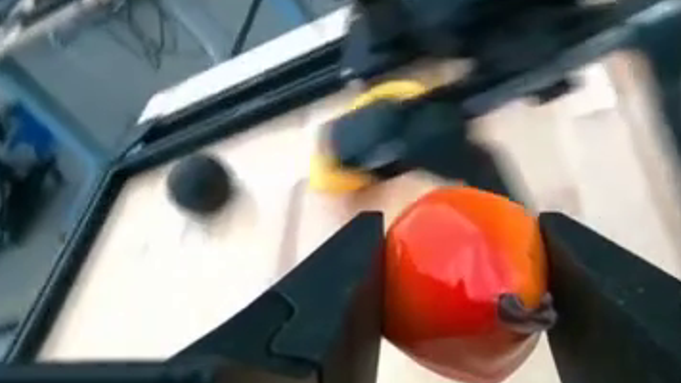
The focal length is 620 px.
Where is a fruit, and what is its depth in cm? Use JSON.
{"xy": [467, 297], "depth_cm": 8.9}
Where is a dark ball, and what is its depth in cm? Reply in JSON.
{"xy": [199, 179], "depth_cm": 56.3}
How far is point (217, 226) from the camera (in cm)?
55.7
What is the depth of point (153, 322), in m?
0.497
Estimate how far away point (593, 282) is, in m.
0.079
